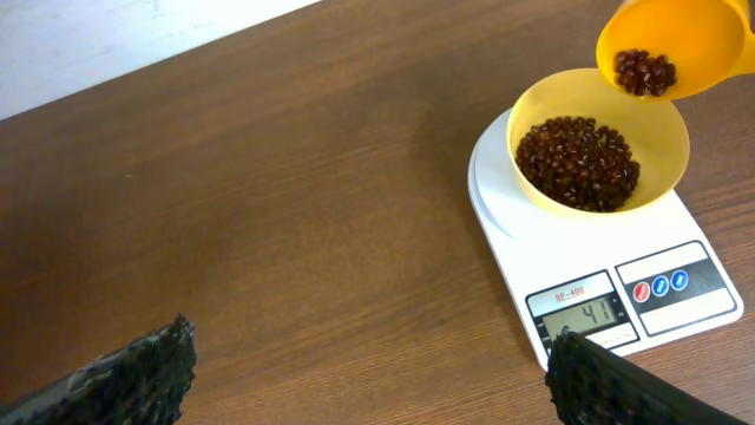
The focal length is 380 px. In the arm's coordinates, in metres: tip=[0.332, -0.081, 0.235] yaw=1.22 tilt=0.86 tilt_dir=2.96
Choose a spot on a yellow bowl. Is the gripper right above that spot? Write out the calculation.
Yellow bowl: pixel (572, 93)
Going straight down, the gripper lands at: (431, 363)
Gap right in the picture ≈ 0.125 m
Gap up in the picture ≈ 0.201 m
Picture right, in the arm's axes = (cos(yaw), sin(yaw)) = (cos(1.22), sin(1.22)) = (0.344, 0.939)
Picture up, in the arm's axes = (-sin(yaw), cos(yaw)) = (-0.939, 0.344)
Move = gap right × picture right + gap up × picture up = 0.125 × (0.344, 0.939) + 0.201 × (-0.939, 0.344) = (-0.146, 0.187) m
Target = tip + move = (0.332, -0.081) + (-0.146, 0.187) = (0.186, 0.106) m
Distance to move = √((-0.146)² + 0.187²) = 0.237 m
Lined up (within 0.02 m)? 0.237 ≥ 0.02, so no
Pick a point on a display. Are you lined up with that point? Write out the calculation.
Display: pixel (588, 316)
Going straight down, the gripper lands at: (431, 363)
Gap right in the picture ≈ 0.121 m
Gap up in the picture ≈ 0.033 m
Picture right, in the arm's axes = (cos(yaw), sin(yaw)) = (cos(1.22), sin(1.22)) = (0.344, 0.939)
Picture up, in the arm's axes = (-sin(yaw), cos(yaw)) = (-0.939, 0.344)
Move = gap right × picture right + gap up × picture up = 0.121 × (0.344, 0.939) + 0.033 × (-0.939, 0.344) = (0.011, 0.125) m
Target = tip + move = (0.332, -0.081) + (0.011, 0.125) = (0.343, 0.044) m
Distance to move = √(0.011² + 0.125²) = 0.125 m
Lined up (within 0.02 m)? 0.125 ≥ 0.02, so no
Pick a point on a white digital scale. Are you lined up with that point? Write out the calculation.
White digital scale: pixel (622, 279)
Going straight down, the gripper lands at: (431, 363)
Gap right in the picture ≈ 0.150 m
Gap up in the picture ≈ 0.060 m
Picture right, in the arm's axes = (cos(yaw), sin(yaw)) = (cos(1.22), sin(1.22)) = (0.344, 0.939)
Picture up, in the arm's axes = (-sin(yaw), cos(yaw)) = (-0.939, 0.344)
Move = gap right × picture right + gap up × picture up = 0.150 × (0.344, 0.939) + 0.060 × (-0.939, 0.344) = (-0.005, 0.161) m
Target = tip + move = (0.332, -0.081) + (-0.005, 0.161) = (0.327, 0.080) m
Distance to move = √((-0.005)² + 0.161²) = 0.161 m
Lined up (within 0.02 m)? 0.161 ≥ 0.02, so no
